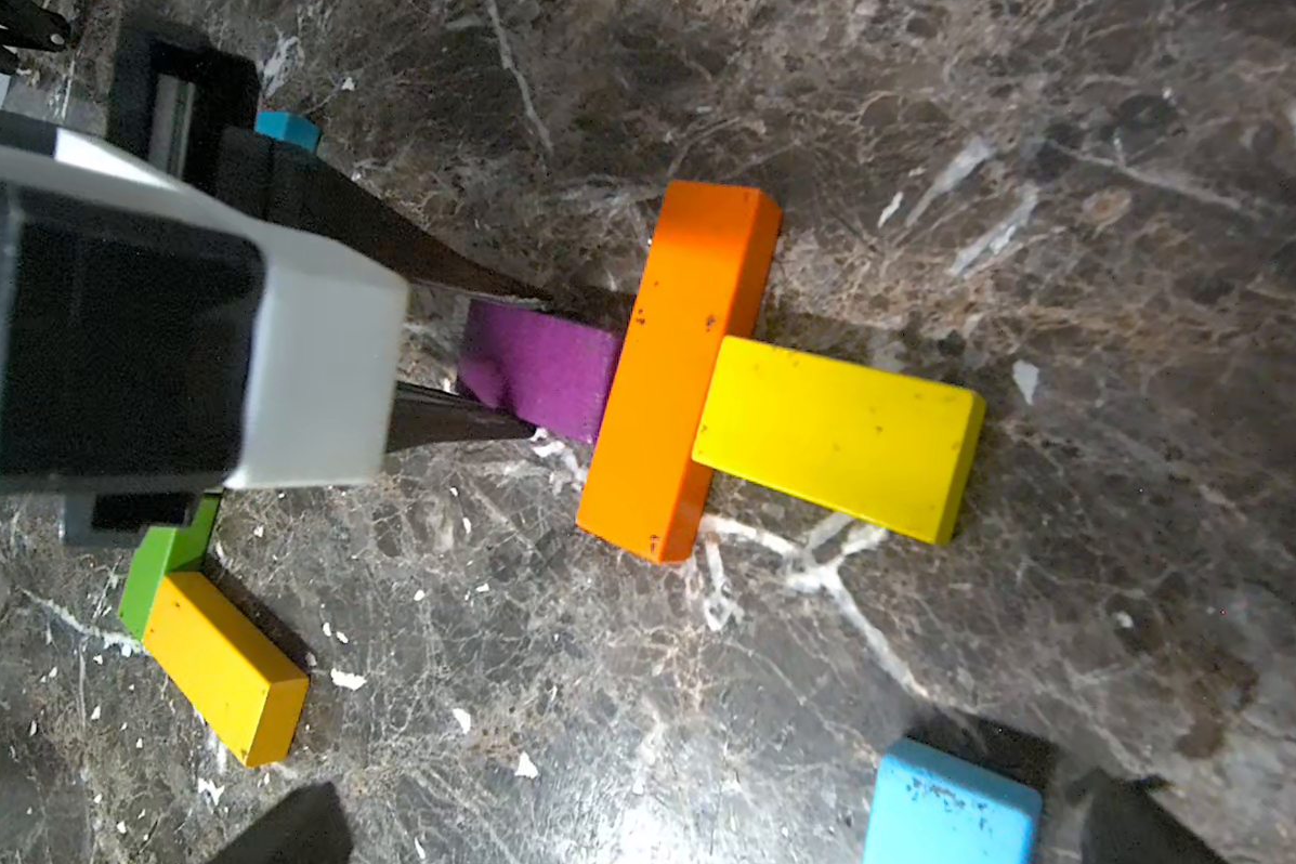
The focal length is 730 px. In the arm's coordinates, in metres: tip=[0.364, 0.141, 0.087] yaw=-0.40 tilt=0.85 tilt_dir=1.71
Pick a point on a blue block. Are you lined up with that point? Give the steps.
Blue block: pixel (957, 819)
Where the gripper would land if lowered vertically: (878, 731)
Offset right in the picture ≈ 0.019 m
Offset up in the picture ≈ -0.011 m
Picture right, in the arm's axes = (cos(yaw), sin(yaw)) = (cos(-0.40), sin(-0.40)) = (0.921, -0.389)
Picture up, in the arm's axes = (-sin(yaw), cos(yaw)) = (0.389, 0.921)
Move = offset right × picture right + offset up × picture up = 0.019 × (0.921, -0.389) + (-0.011) × (0.389, 0.921) = (0.013, -0.018) m
Goal = tip + move = (0.364, 0.141) + (0.013, -0.018) = (0.377, 0.123) m
Distance to move = √(0.013² + (-0.018)²) = 0.022 m
Lined up (within 0.02 m)? 0.022 ≥ 0.02, so no
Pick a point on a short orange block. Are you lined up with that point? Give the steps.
Short orange block: pixel (719, 223)
Where the gripper would land if lowered vertically: (878, 731)
Offset right in the picture ≈ -0.028 m
Offset up in the picture ≈ 0.111 m
Picture right, in the arm's axes = (cos(yaw), sin(yaw)) = (cos(-0.40), sin(-0.40)) = (0.921, -0.389)
Picture up, in the arm's axes = (-sin(yaw), cos(yaw)) = (0.389, 0.921)
Move = offset right × picture right + offset up × picture up = -0.028 × (0.921, -0.389) + 0.111 × (0.389, 0.921) = (0.017, 0.113) m
Goal = tip + move = (0.364, 0.141) + (0.017, 0.113) = (0.381, 0.254) m
Distance to move = √(0.017² + 0.113²) = 0.114 m
Lined up (within 0.02 m)? 0.114 ≥ 0.02, so no
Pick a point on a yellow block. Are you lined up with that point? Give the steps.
Yellow block: pixel (849, 435)
Where the gripper would land if lowered vertically: (878, 731)
Offset right in the picture ≈ 0.001 m
Offset up in the picture ≈ 0.058 m
Picture right, in the arm's axes = (cos(yaw), sin(yaw)) = (cos(-0.40), sin(-0.40)) = (0.921, -0.389)
Picture up, in the arm's axes = (-sin(yaw), cos(yaw)) = (0.389, 0.921)
Move = offset right × picture right + offset up × picture up = 0.001 × (0.921, -0.389) + 0.058 × (0.389, 0.921) = (0.023, 0.053) m
Goal = tip + move = (0.364, 0.141) + (0.023, 0.053) = (0.387, 0.194) m
Distance to move = √(0.023² + 0.053²) = 0.058 m
Lined up (within 0.02 m)? 0.058 ≥ 0.02, so no
